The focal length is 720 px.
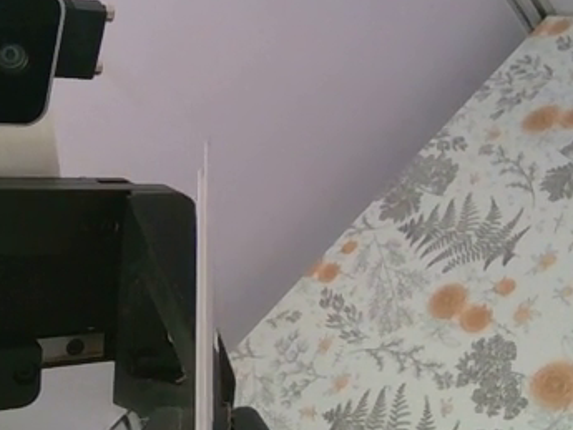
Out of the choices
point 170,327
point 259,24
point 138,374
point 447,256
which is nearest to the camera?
point 170,327

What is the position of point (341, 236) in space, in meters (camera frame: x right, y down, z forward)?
(0.063, 0.025, 0.880)

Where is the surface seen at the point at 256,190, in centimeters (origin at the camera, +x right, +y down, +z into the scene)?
(-3.9, -3.1, 87.8)

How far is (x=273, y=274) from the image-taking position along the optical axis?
3.044 ft

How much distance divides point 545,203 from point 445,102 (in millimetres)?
276

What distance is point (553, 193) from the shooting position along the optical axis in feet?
2.36

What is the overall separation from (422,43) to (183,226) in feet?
2.52

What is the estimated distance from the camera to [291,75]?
851 millimetres

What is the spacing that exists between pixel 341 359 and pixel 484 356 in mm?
155

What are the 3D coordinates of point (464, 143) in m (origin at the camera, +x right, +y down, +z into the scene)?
(0.203, -0.084, 0.856)

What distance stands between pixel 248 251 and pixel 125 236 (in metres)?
0.69

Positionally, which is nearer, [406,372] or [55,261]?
[55,261]

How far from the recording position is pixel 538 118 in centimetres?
80.4

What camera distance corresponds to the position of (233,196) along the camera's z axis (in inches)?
34.19

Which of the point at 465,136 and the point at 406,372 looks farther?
the point at 465,136

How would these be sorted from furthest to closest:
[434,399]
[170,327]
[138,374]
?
1. [434,399]
2. [138,374]
3. [170,327]

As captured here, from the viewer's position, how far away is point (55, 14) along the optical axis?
18.0 centimetres

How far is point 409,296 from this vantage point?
748 millimetres

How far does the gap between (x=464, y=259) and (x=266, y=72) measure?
0.31 metres

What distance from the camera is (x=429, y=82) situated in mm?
934

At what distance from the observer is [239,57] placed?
0.82 meters

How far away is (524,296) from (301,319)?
0.26 meters

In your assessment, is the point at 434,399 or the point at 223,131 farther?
the point at 223,131
